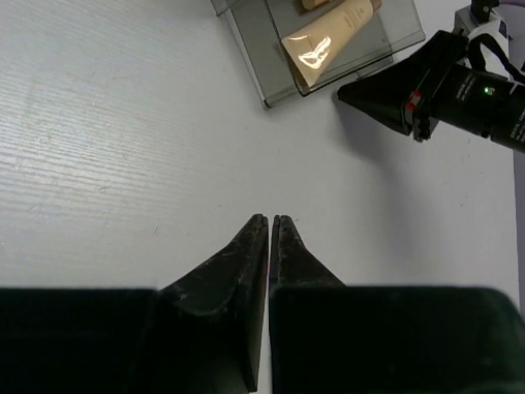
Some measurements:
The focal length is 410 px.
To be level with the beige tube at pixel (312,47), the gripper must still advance 10.9 in.
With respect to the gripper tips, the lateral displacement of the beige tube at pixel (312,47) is 1.2 in to the right.
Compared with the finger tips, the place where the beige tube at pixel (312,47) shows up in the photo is higher.
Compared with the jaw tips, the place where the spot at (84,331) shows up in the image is lower.
